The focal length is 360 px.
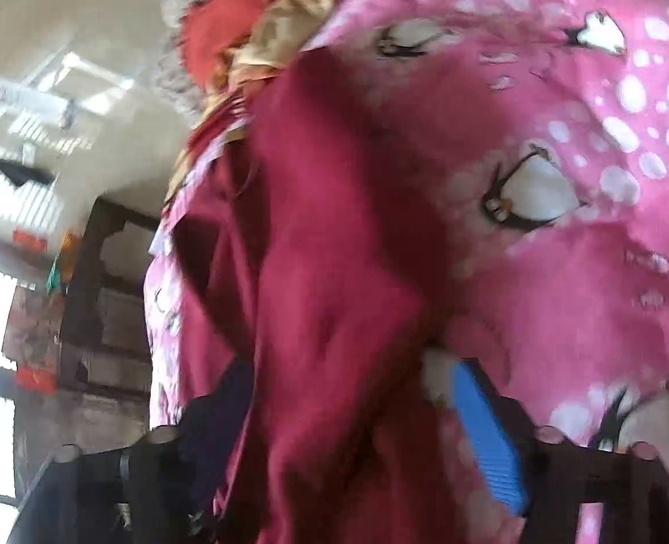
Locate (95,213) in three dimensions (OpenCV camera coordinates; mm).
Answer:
(-1256, -305, 1552)

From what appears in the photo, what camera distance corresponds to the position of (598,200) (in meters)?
0.130

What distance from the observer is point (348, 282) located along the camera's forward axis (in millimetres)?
197

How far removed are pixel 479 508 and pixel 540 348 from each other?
81 mm

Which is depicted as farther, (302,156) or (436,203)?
(302,156)

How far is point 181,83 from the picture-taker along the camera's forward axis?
86.3 cm

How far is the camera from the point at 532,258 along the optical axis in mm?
149

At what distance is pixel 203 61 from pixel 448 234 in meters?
0.814

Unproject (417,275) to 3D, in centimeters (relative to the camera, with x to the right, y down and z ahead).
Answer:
(4.4, 0.2, 18.7)

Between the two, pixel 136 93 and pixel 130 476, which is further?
pixel 136 93

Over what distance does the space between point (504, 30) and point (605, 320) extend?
0.584 ft

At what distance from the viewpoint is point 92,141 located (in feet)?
4.288

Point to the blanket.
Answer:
(633,95)

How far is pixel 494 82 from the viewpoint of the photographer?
161mm

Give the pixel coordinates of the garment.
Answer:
(322, 302)

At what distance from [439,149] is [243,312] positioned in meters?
0.218

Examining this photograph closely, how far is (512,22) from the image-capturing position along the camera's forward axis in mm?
165

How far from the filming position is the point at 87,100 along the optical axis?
112.0 cm

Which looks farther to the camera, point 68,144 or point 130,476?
point 68,144
